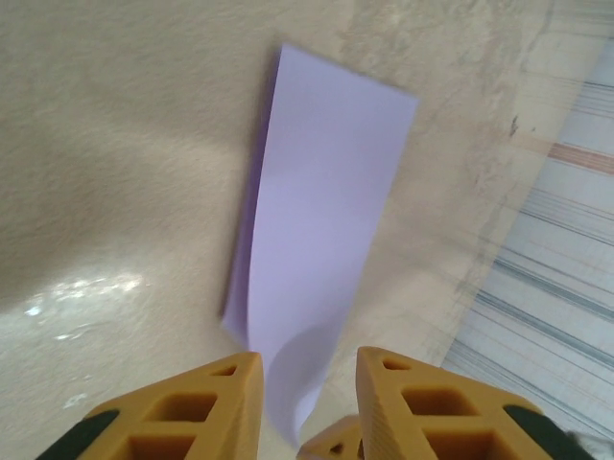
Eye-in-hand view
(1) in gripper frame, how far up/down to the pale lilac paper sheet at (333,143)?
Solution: Up by 3.7 cm.
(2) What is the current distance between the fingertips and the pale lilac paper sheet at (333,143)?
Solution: About 8.6 cm.
